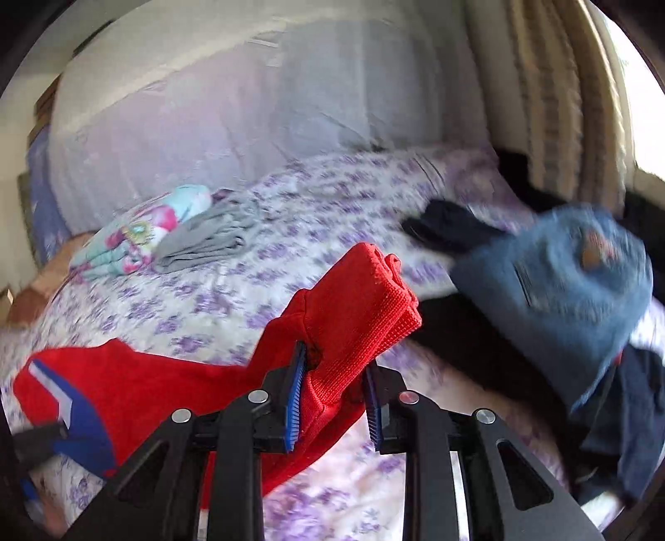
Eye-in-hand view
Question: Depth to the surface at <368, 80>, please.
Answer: About 60.6 centimeters.

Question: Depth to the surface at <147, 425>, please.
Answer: About 15.4 centimeters.

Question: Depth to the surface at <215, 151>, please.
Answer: About 73.9 centimeters.

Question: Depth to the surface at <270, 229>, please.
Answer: About 57.6 centimeters.

